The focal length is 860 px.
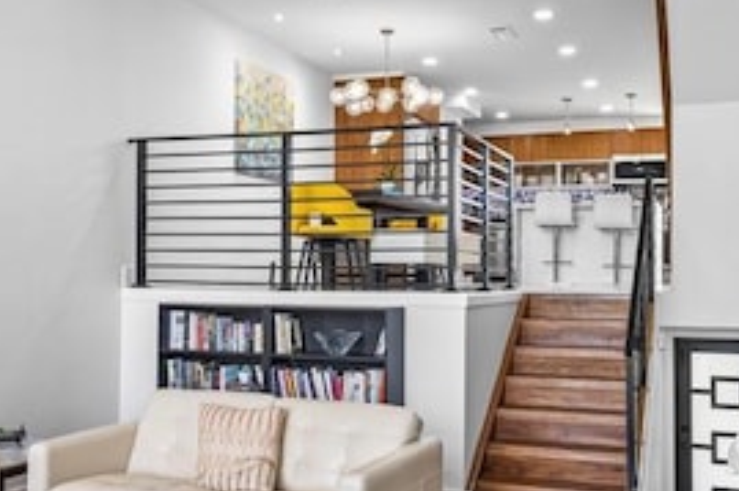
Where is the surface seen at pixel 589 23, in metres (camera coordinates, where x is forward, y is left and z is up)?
(7.74, -1.95, 1.92)

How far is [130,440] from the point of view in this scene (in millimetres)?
4351

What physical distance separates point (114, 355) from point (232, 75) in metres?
2.91

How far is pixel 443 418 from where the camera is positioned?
17.6ft

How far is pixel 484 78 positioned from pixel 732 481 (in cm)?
531

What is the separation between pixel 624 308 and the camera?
271 inches

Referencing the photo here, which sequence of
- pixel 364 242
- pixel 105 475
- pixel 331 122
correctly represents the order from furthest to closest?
pixel 331 122 > pixel 364 242 > pixel 105 475

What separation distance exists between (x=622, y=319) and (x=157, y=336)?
353 centimetres

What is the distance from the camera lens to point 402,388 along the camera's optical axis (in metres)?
5.48

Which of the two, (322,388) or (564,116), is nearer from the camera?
(322,388)

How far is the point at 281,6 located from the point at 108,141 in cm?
212

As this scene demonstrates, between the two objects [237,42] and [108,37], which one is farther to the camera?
[237,42]

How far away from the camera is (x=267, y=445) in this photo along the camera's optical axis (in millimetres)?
3957

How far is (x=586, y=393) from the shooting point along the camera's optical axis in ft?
19.6

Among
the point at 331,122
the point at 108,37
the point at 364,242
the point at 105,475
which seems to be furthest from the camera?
the point at 331,122

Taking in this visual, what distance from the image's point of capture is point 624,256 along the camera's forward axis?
33.4 feet

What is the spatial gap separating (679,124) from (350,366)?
110 inches

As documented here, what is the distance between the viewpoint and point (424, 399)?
542 cm

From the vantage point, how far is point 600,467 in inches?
210

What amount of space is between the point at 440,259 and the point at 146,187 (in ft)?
9.73

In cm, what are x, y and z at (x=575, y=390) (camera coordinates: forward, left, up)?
(601, -149, -106)

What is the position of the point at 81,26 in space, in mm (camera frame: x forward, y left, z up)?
(5986, 1878, 1407)
